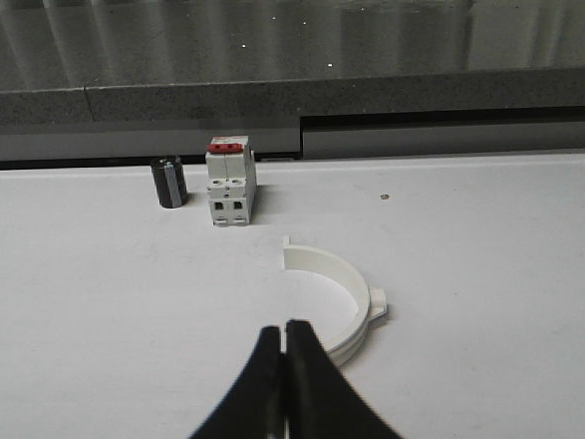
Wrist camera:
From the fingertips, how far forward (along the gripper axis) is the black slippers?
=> Black slippers not visible.
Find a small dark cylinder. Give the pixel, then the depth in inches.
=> (169, 182), 18.8 in
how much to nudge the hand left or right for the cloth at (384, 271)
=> Not found.
